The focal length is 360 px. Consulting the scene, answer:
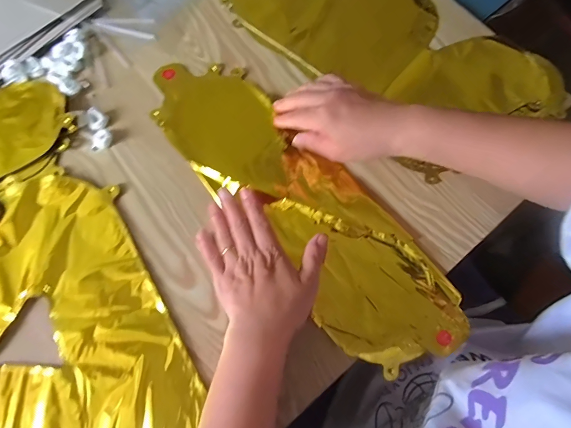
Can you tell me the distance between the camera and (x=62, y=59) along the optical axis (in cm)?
46.1

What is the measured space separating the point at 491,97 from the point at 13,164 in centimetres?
58.2

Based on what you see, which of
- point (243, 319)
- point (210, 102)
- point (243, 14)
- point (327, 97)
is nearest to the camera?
point (243, 319)

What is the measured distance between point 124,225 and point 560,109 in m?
0.543

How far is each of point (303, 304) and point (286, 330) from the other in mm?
30

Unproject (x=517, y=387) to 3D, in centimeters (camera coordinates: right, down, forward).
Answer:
(16.2, 12.1, 24.2)

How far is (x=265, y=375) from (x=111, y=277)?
0.197 metres

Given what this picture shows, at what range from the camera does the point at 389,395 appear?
407mm

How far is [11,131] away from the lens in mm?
436

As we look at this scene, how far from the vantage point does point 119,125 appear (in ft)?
1.436

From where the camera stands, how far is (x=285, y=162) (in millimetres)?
412

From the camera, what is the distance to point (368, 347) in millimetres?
355

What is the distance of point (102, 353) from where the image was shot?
0.358m

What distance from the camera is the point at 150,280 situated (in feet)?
1.252

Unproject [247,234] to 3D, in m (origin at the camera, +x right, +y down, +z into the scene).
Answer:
(-0.038, 0.021, 0.370)

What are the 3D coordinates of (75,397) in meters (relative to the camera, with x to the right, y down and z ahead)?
(-0.196, 0.173, 0.349)

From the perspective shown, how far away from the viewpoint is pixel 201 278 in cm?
38.1

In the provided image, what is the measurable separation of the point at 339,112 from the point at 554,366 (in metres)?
0.264

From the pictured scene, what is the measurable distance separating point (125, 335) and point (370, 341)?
0.797 ft

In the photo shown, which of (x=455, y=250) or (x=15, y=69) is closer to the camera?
(x=455, y=250)

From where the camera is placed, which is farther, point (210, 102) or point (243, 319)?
point (210, 102)

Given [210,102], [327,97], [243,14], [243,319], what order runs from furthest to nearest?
[243,14]
[210,102]
[327,97]
[243,319]

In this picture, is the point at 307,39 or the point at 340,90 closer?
the point at 340,90
